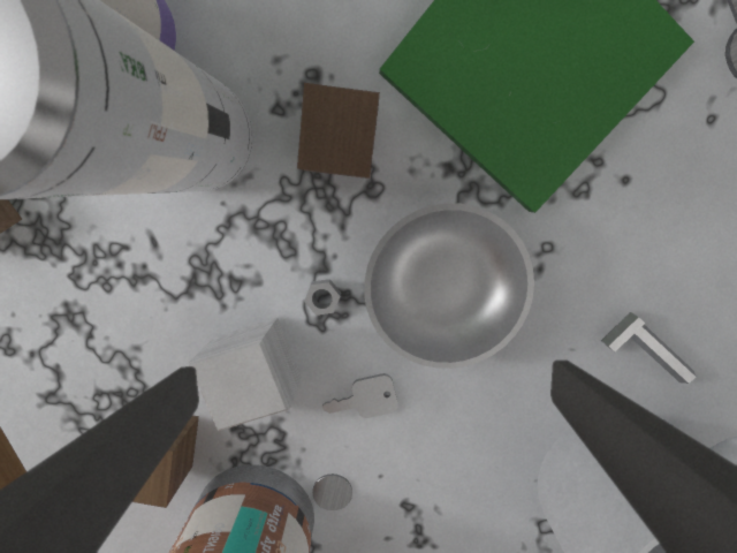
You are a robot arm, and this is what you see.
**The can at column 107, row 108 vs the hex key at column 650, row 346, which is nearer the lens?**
I'd say the can.

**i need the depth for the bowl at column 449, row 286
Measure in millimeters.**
Estimated at 221 mm.

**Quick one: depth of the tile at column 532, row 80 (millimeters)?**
Depth: 195 mm.

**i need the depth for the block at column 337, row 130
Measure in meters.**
Roughly 0.176 m.

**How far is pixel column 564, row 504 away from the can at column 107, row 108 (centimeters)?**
The distance is about 24.8 cm.

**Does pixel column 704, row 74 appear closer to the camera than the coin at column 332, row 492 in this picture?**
Yes.

